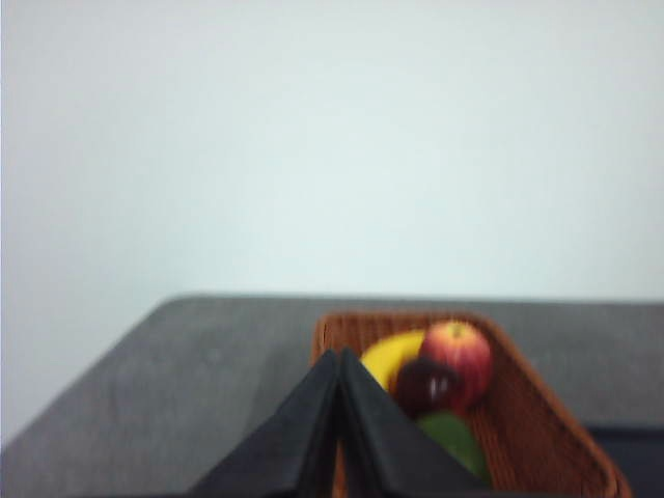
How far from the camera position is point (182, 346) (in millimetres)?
563

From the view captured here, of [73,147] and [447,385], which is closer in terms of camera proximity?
[447,385]

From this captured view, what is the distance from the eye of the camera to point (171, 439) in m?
0.393

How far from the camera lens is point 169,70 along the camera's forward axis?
0.677m

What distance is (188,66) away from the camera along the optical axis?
2.220 feet

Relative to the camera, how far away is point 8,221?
2.416ft

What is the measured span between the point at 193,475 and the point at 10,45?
0.654m

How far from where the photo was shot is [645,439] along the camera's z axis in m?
0.395

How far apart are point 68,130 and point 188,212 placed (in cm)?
20.4

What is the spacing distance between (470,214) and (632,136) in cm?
26.1

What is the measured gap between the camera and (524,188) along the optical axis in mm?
735

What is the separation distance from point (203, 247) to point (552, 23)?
60.8cm

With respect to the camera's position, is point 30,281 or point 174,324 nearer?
point 174,324

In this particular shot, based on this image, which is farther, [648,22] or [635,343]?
[648,22]

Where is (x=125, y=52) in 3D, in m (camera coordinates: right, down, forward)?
(-0.303, -0.278, 0.668)

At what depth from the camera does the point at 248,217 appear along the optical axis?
2.441 feet

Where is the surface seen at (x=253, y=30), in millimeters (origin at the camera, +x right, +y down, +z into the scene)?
(-121, -307, 663)
